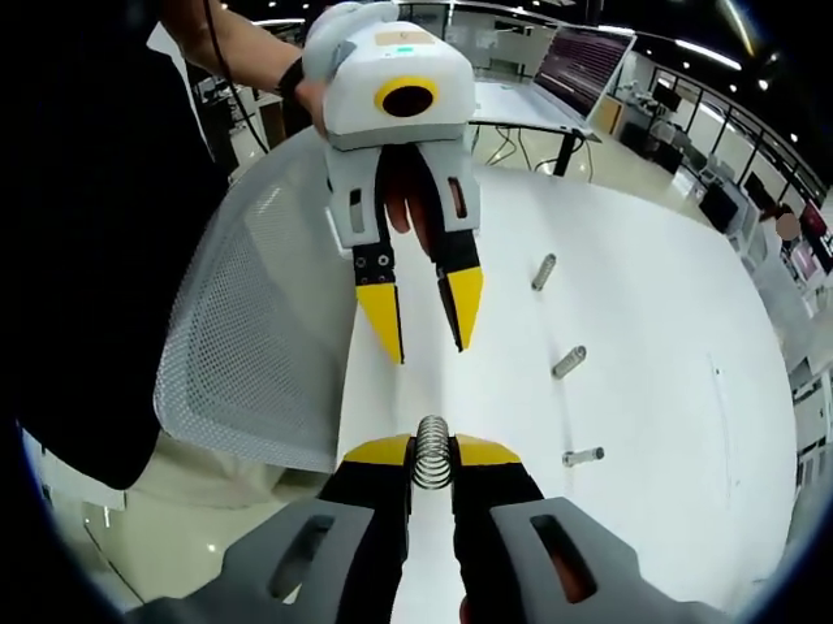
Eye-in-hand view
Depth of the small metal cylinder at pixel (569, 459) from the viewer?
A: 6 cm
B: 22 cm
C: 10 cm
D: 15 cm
B
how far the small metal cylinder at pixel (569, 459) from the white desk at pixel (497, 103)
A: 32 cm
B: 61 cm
B
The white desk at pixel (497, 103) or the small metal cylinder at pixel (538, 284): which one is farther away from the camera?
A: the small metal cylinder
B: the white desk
B
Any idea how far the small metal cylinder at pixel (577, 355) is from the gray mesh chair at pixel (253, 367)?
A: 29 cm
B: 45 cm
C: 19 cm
A
